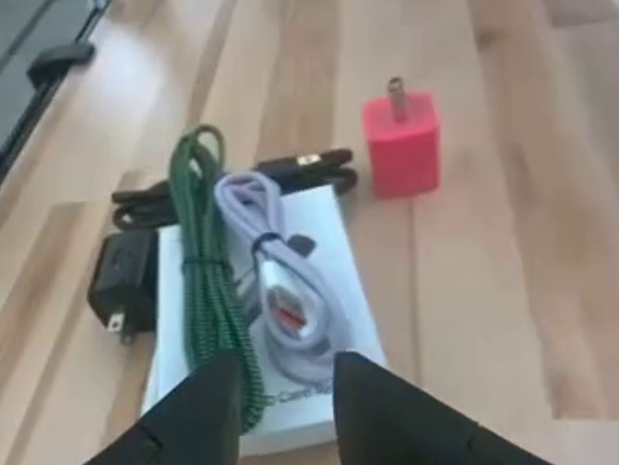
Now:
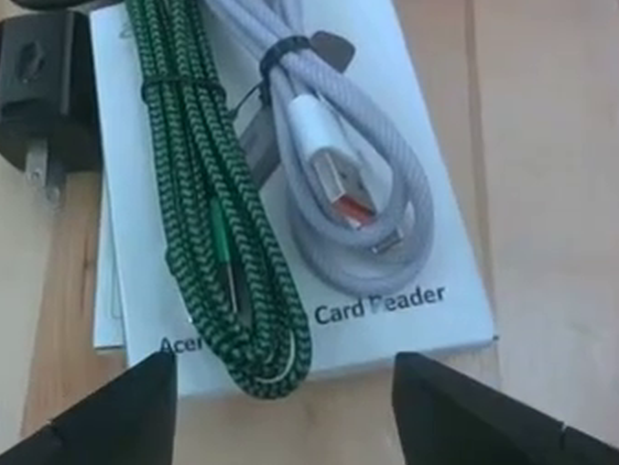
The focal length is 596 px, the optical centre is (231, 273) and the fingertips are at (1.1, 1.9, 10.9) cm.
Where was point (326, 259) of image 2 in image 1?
[287, 362]
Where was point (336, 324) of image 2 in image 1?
[292, 402]
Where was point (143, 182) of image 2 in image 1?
[178, 322]
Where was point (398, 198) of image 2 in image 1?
[324, 315]
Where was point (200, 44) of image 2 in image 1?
[220, 242]
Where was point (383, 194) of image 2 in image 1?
[314, 312]
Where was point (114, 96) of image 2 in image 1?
[168, 275]
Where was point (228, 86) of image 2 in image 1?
[235, 267]
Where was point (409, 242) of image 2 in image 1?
[335, 346]
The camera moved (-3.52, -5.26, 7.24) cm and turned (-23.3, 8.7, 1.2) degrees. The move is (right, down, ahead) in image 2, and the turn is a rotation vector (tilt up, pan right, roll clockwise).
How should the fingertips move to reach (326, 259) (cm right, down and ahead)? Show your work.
Match in image 1: (287, 362)
Lens distortion: small
Without the rotation = (287, 362) rotated by (23.3, -8.7, -1.2) degrees = (195, 115)
Shift in y = 115 - 259 = -144 px
Pixels from centre = 115 - 273 = -158 px
Depth = (focal length × move down - pixels from centre × move ahead) / shift = (596 × (-5.26) - (-158) × 7.24) / (-144) = (-3134.96 - (-1143.92)) / (-144) = -1991.04 / (-144) = 13.8 cm
Right of the camera = (x - centre x) × depth / focal length = (326 - 231) × 13.8 / 596 = 2.2 cm
Down from the camera = (y - centre y) × depth / focal length = (259 - 273) × 13.8 / 596 = -0.3 cm
Offset = (right, down, depth) - fingertips = (2.2, -0.3, 13.8) - (1.1, 1.9, 10.9) = (1.1, -2.2, 2.9) cm
Is that point where the fingertips would close? no
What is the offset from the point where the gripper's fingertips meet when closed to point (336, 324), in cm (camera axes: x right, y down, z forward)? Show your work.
Match in image 1: (292, 402)
Lens distortion: small
Without the rotation = (292, 402) rotated by (23.3, -8.7, -1.2) degrees = (200, 155)
Shift in y = 155 - 324 = -169 px
Pixels from centre = 155 - 273 = -118 px
Depth = (focal length × move down - pixels from centre × move ahead) / shift = (596 × (-5.26) - (-118) × 7.24) / (-169) = (-3134.96 - (-854.32)) / (-169) = -2280.64 / (-169) = 13.5 cm
Right of the camera = (x - centre x) × depth / focal length = (336 - 231) × 13.5 / 596 = 2.4 cm
Down from the camera = (y - centre y) × depth / focal length = (324 - 273) × 13.5 / 596 = 1.2 cm
Offset = (right, down, depth) - fingertips = (2.4, 1.2, 13.5) - (1.1, 1.9, 10.9) = (1.3, -0.7, 2.6) cm
Is that point where the fingertips would close? no
